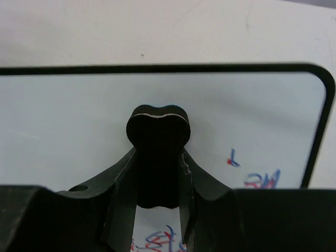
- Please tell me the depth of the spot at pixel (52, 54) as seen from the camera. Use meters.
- 0.351 meters.
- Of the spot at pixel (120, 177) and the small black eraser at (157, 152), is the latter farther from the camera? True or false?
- True.
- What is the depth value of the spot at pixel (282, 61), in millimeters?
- 304 millimeters.
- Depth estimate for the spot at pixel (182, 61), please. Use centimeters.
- 32.0 centimeters.
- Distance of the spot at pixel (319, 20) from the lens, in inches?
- 12.7 inches.
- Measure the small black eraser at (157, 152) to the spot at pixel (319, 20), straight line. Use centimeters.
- 36.3 centimeters.
